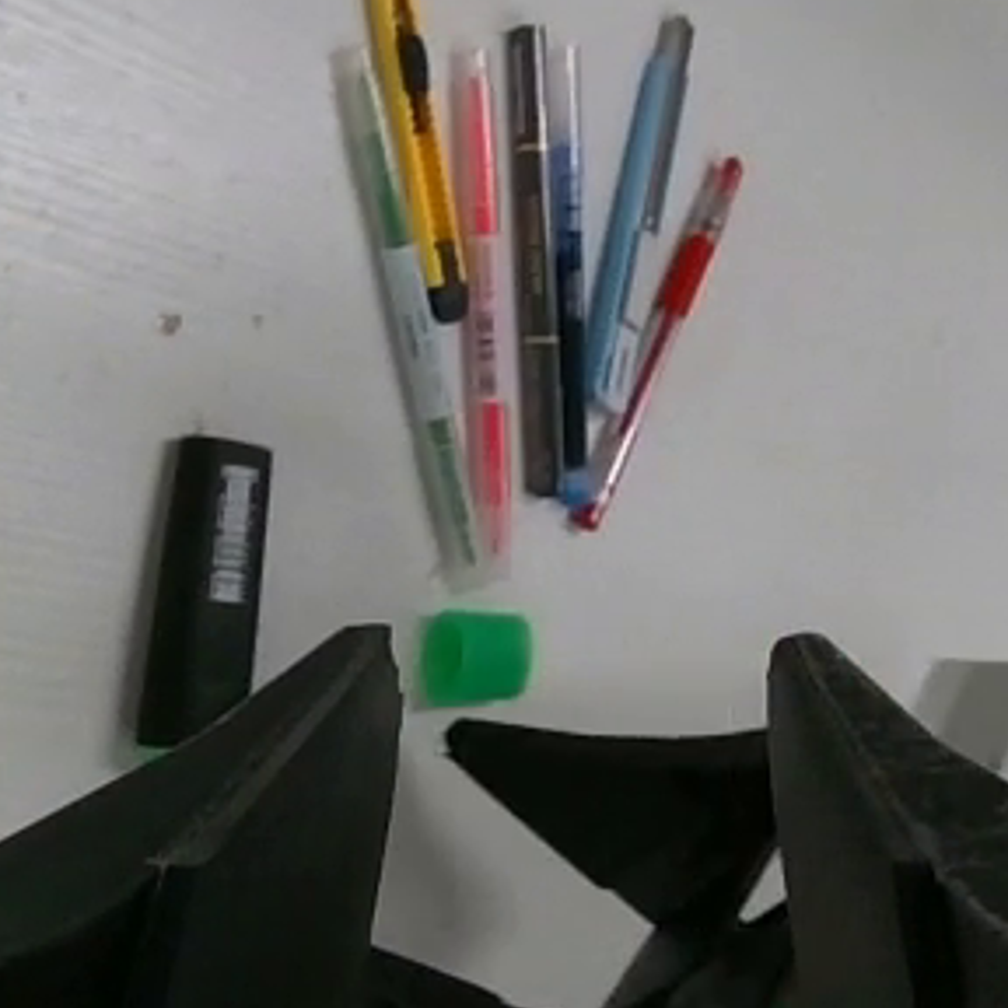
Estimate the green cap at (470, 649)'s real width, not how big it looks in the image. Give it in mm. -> 32 mm
